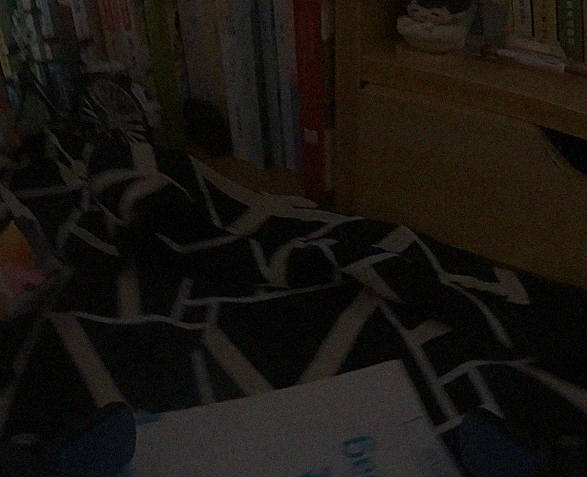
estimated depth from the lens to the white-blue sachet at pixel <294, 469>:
0.15 metres
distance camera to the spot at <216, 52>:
0.31 metres
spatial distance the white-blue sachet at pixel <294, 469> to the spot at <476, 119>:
0.15 metres
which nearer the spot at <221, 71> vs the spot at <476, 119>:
The spot at <476, 119>
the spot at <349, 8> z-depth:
0.21 metres
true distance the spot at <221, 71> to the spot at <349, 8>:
0.13 metres
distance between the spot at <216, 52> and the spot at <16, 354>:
0.21 metres
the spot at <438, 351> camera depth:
0.19 metres
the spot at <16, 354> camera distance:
0.20 metres
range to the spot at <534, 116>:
0.19 metres
